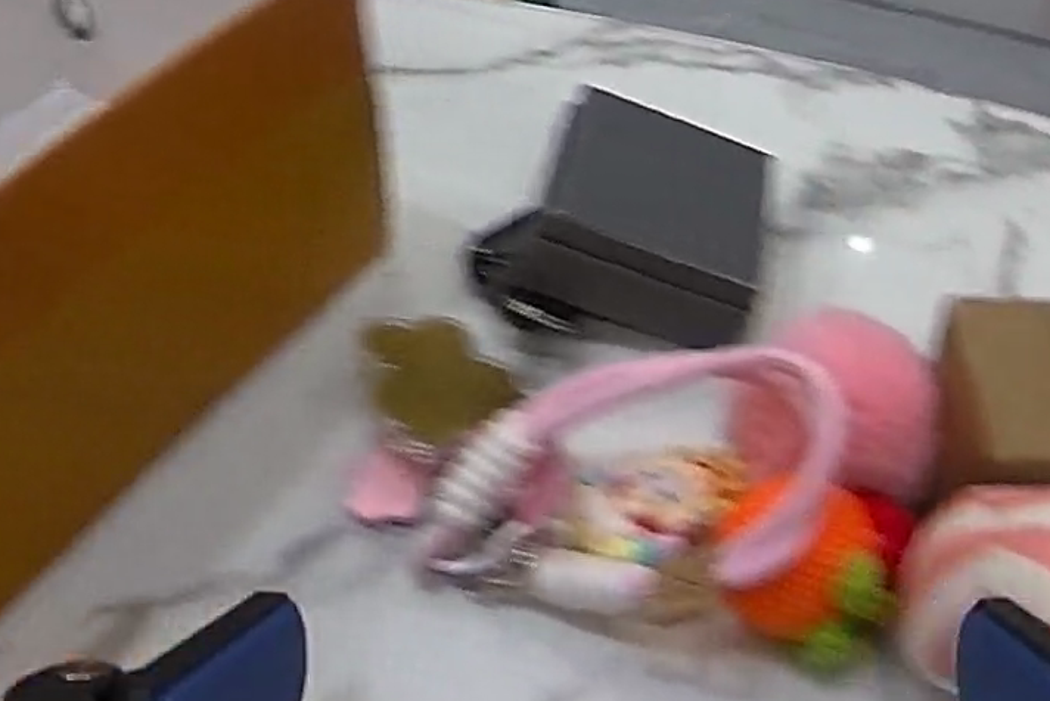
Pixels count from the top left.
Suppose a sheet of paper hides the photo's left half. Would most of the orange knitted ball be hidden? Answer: no
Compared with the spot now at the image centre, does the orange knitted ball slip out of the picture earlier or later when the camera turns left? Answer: earlier
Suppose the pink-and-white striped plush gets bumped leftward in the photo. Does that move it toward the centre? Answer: yes
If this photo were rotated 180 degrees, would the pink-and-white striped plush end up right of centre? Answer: no
